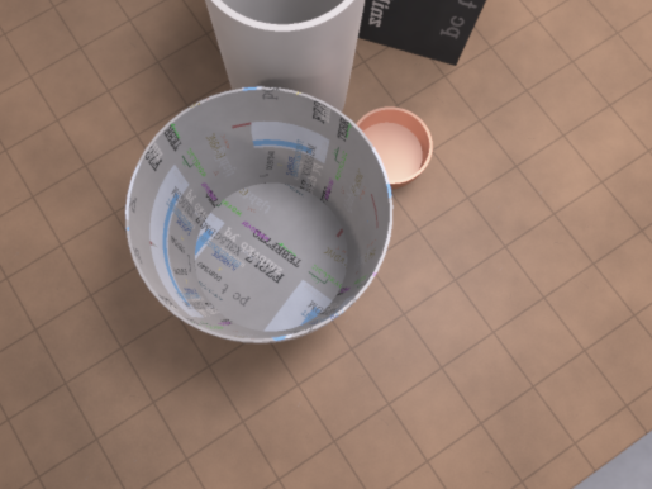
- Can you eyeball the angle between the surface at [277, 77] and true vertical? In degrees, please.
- 2 deg
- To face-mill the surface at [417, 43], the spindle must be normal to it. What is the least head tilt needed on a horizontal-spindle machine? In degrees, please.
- 0 deg
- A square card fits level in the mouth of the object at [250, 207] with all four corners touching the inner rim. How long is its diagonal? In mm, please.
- 146 mm
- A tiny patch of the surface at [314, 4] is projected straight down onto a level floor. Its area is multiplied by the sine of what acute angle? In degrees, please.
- 2 deg
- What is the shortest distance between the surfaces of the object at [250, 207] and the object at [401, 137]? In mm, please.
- 25 mm
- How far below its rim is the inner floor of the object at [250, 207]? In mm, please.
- 99 mm
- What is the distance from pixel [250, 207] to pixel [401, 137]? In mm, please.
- 130 mm
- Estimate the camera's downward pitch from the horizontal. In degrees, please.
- 73 deg
